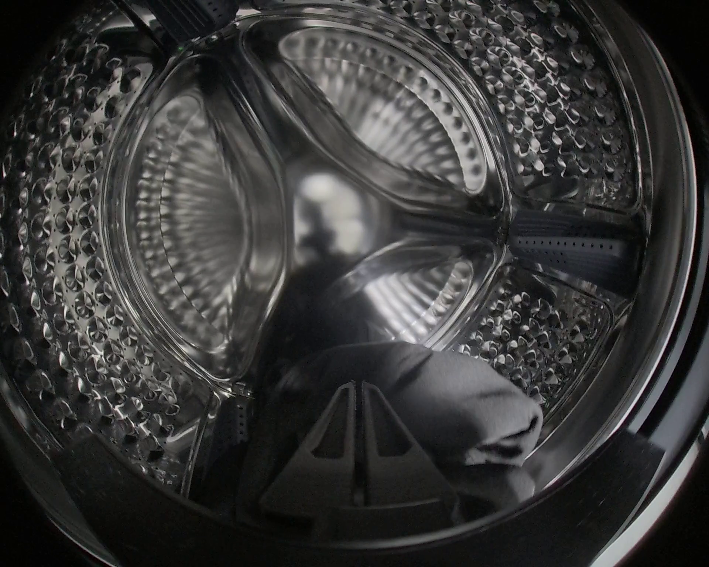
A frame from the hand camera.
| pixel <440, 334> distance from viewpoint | 26.6 cm |
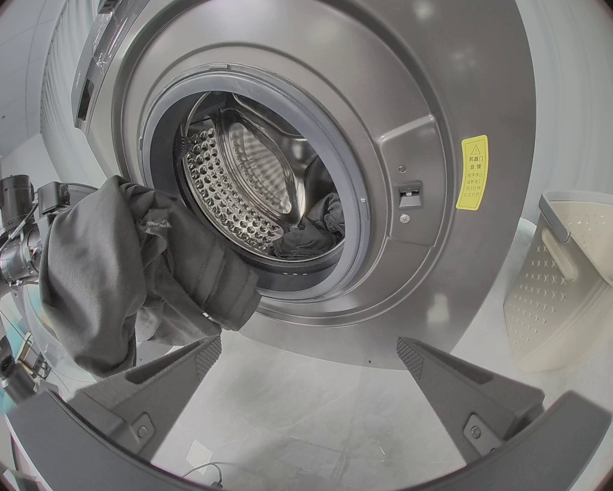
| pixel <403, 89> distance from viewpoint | 8.7 cm |
